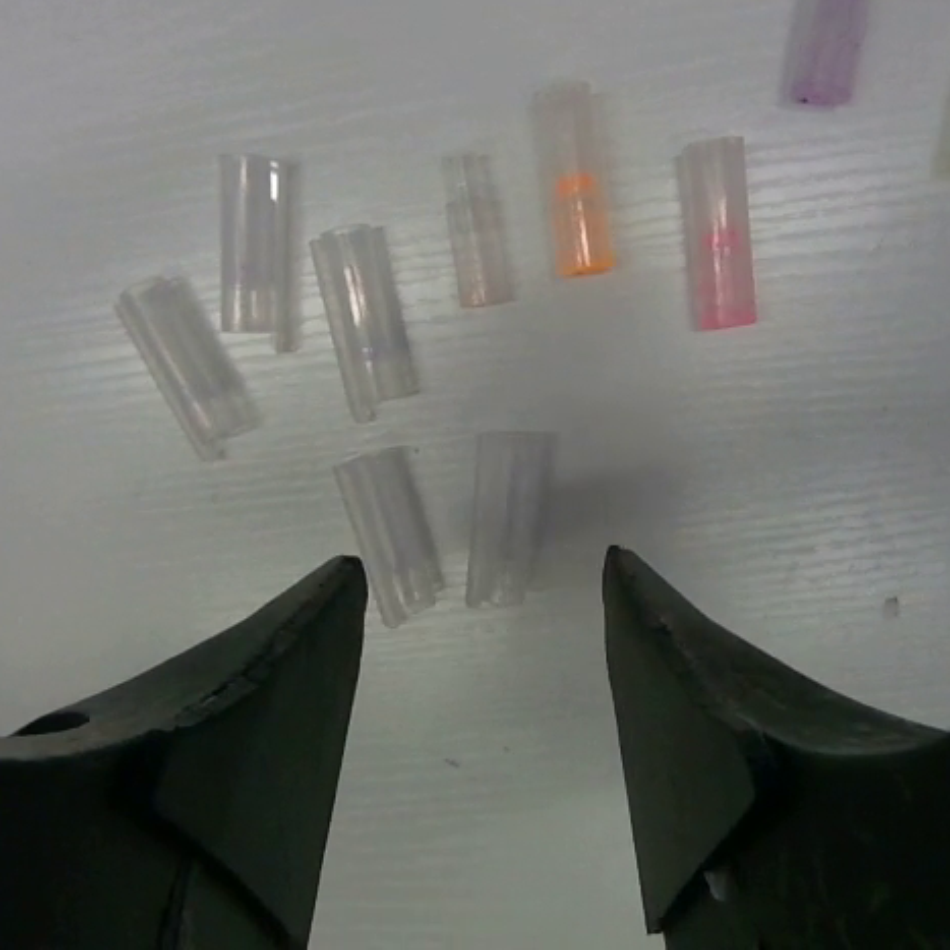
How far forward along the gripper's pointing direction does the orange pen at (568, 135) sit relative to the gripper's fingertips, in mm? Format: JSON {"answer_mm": 86}
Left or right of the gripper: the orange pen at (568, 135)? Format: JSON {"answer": "right"}
